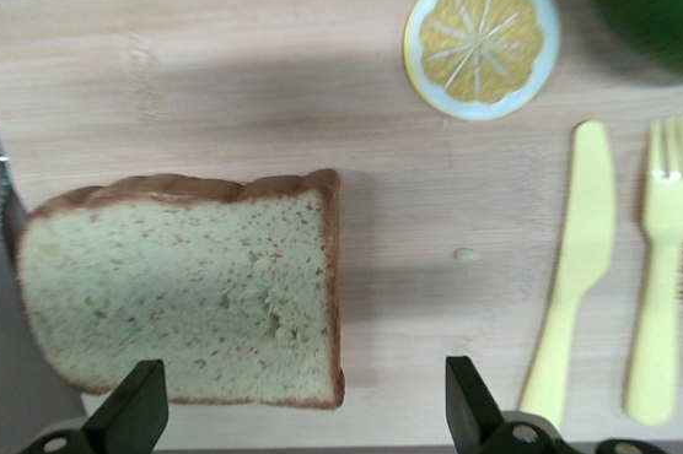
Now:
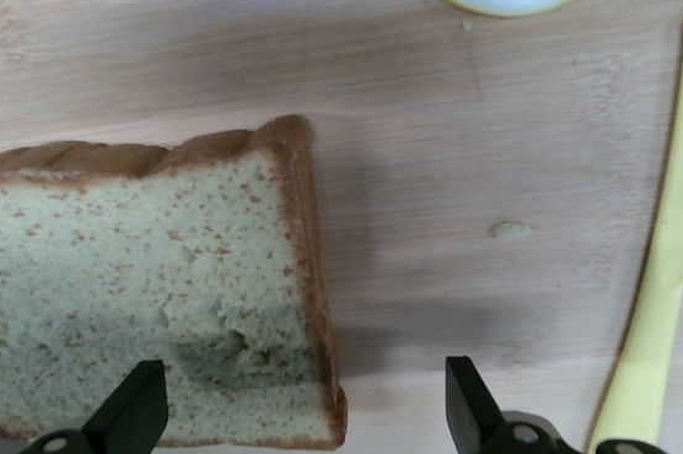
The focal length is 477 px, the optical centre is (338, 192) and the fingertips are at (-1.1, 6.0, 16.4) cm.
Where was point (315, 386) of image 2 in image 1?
[327, 357]
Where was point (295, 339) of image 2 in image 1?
[317, 321]
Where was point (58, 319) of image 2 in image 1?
[149, 299]
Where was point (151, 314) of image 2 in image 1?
[218, 298]
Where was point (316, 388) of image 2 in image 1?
[327, 359]
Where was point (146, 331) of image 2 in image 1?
[212, 311]
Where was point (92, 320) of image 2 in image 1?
[174, 301]
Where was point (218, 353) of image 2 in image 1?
[260, 330]
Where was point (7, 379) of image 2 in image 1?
[98, 344]
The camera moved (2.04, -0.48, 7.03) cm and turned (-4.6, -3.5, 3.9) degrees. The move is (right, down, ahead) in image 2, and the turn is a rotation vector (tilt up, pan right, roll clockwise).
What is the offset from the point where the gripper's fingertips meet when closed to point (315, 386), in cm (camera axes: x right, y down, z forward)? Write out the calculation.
Match in image 1: (327, 357)
Lens distortion: small
Without the rotation = (327, 357) rotated by (4.6, 3.5, -3.9) degrees = (366, 315)
Parallax in y = 315 − 386 = -71 px
Pixels from centre = 315 − 192 = 123 px
Depth = (focal length × move down − pixels from centre × move ahead) / parallax = (477 × (-0.48) − 123 × 7.03) / (-71) = (-228.96 − 864.69) / (-71) = -1093.65 / (-71) = 15.4 cm
Right of the camera = (x − centre x) × depth / focal length = (315 − 338) × 15.4 / 477 = -0.7 cm
Down from the camera = (y − centre y) × depth / focal length = (386 − 192) × 15.4 / 477 = 6.3 cm
Offset = (right, down, depth) − fingertips = (-0.7, 6.3, 15.4) − (-1.1, 6.0, 16.4) = (0.4, 0.3, -1.0) cm
Between the fingers? yes
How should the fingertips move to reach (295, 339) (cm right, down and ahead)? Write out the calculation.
Match in image 1: (317, 321)
Lens distortion: small
Without the rotation = (317, 321) rotated by (4.6, 3.5, -3.9) degrees = (354, 281)
Parallax in x = 354 − 295 = 59 px
Pixels from centre = 354 − 338 = 16 px
Depth = (focal length × move right − pixels from centre × move ahead) / parallax = (477 × 2.04 − 16 × 7.03) / 59 = (973.08 − 112.48) / 59 = 860.6 / 59 = 14.6 cm
Right of the camera = (x − centre x) × depth / focal length = (295 − 338) × 14.6 / 477 = -1.3 cm
Down from the camera = (y − centre y) × depth / focal length = (339 − 192) × 14.6 / 477 = 4.5 cm
Offset = (right, down, depth) − fingertips = (-1.3, 4.5, 14.6) − (-1.1, 6.0, 16.4) = (-0.2, -1.5, -1.8) cm
Between the fingers? maybe
